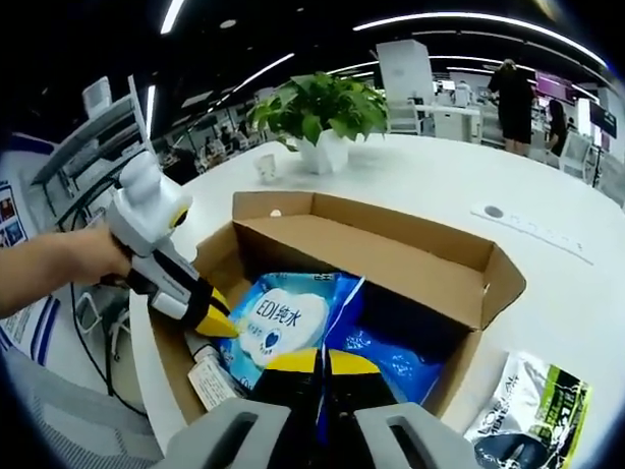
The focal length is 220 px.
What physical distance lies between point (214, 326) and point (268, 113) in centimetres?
53.0

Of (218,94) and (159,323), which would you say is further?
(218,94)

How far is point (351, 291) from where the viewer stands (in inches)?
5.40

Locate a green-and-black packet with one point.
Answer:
(535, 409)

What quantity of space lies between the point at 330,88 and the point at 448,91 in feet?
17.16

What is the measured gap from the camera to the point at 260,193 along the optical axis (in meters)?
0.30

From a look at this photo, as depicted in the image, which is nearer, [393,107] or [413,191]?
[413,191]

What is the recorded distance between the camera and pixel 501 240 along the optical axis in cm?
23.5

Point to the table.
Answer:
(556, 261)

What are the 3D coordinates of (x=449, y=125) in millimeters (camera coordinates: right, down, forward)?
(1763, -1472, 2145)

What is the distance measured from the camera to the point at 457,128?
208.8 cm

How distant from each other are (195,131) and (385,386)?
21.546 ft

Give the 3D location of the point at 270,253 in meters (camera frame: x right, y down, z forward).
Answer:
(-0.046, 0.021, 0.232)

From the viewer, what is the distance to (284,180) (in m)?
0.65

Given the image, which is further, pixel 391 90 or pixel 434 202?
pixel 391 90

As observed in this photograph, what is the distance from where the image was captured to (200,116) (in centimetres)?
479.0

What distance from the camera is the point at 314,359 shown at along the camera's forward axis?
8.8cm

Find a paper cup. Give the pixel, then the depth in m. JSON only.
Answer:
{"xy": [263, 168], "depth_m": 0.646}

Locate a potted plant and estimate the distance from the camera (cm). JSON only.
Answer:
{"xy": [316, 109], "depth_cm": 46.6}

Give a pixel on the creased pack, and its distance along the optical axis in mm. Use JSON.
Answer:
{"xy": [286, 323], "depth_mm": 150}

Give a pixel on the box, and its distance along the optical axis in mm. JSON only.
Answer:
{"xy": [393, 253], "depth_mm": 213}

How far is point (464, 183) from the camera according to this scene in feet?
1.30

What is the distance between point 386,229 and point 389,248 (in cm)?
6.1
